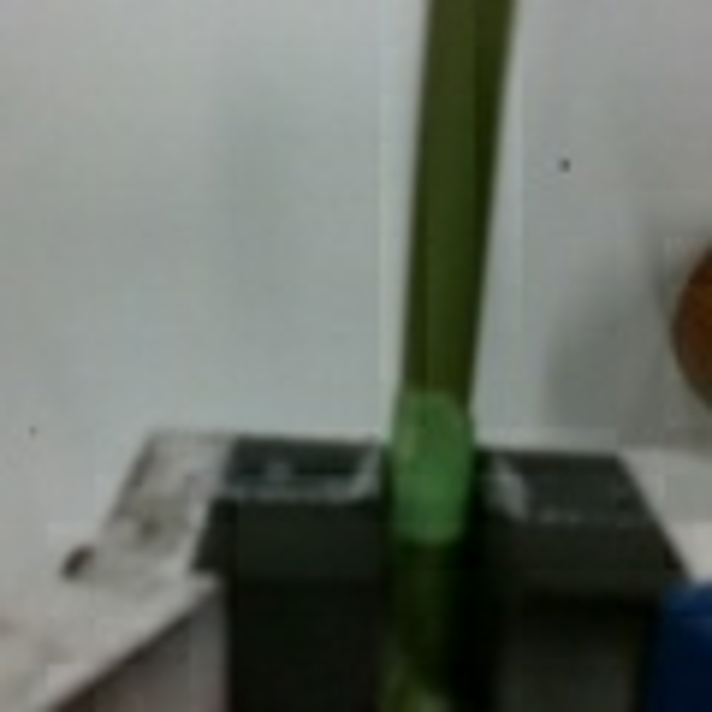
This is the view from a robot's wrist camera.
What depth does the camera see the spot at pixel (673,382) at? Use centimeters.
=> 34.5
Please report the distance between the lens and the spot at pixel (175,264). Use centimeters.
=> 31.2
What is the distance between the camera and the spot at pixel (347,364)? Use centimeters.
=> 33.1
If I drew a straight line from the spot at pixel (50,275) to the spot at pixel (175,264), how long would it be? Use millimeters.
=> 42
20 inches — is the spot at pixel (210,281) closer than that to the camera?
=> yes
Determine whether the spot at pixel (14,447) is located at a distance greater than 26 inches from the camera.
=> no
